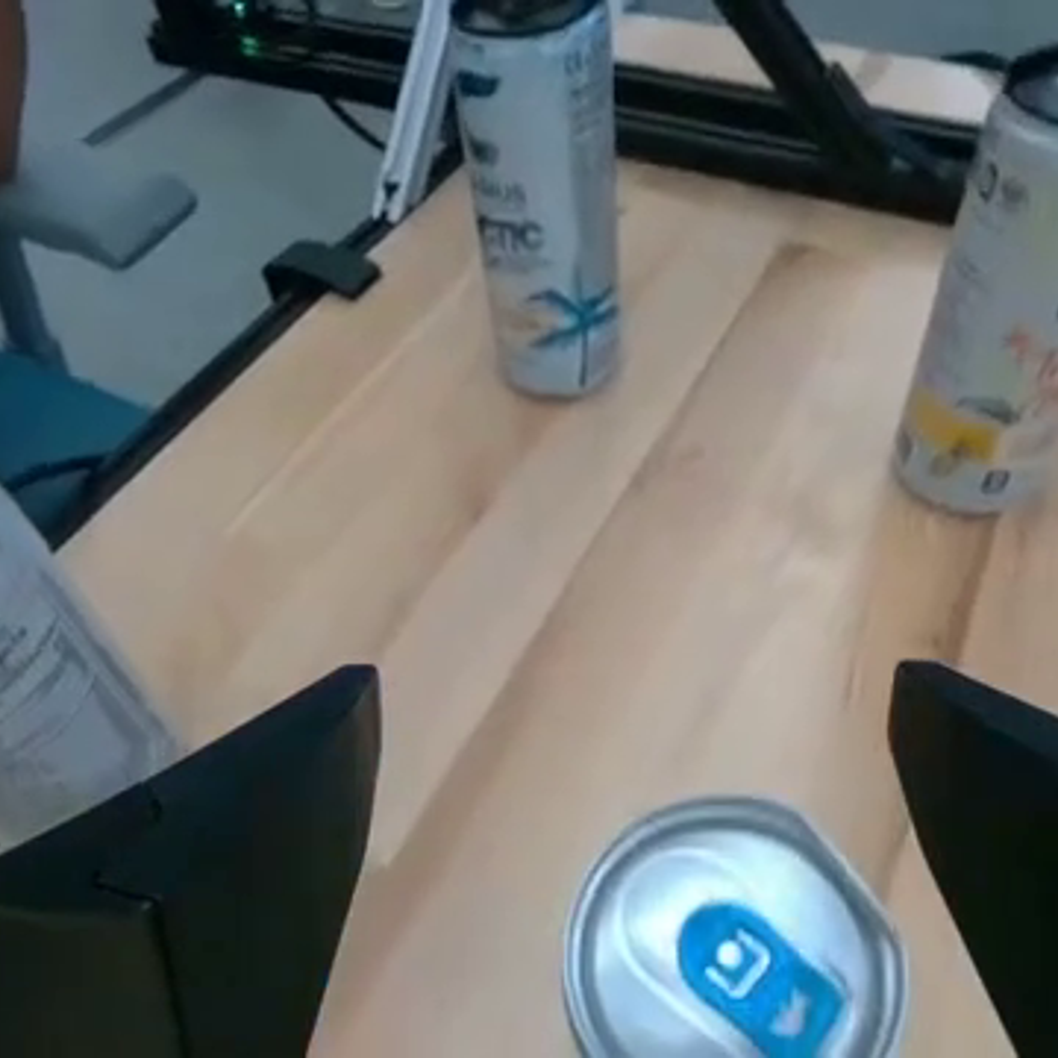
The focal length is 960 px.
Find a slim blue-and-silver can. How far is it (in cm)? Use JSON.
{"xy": [536, 69], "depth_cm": 31.6}
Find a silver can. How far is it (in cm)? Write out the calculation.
Position in the image: (730, 941)
Edge pixels: (568, 927), (891, 927)
Apparent size = 891 - 568 = 323 px
True size ≈ 5.0 cm
Depth = focal length × true size / apparent size = 960 × 5.0 / 323 = 14.9 cm
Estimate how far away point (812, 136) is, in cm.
49.8
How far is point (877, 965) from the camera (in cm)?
14.4
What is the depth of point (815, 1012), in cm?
14.0
